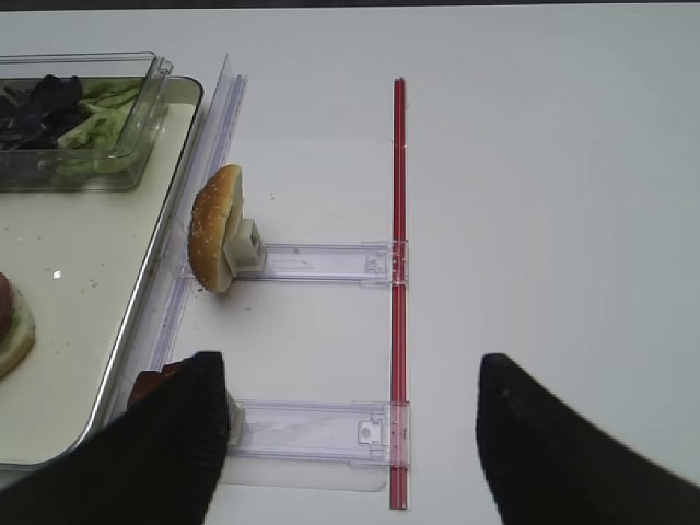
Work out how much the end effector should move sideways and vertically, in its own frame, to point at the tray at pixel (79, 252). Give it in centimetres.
left by 21.5 centimetres; down by 8.7 centimetres

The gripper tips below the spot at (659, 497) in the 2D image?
no

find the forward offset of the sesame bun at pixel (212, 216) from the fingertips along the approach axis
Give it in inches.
approximately 8.9 inches

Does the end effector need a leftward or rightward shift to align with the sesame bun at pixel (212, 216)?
left

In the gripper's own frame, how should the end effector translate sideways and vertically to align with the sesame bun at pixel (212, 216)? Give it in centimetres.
left by 8.8 centimetres; down by 3.4 centimetres

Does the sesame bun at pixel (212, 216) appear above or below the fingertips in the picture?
above

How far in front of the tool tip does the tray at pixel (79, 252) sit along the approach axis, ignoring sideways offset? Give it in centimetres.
approximately 29.7 centimetres

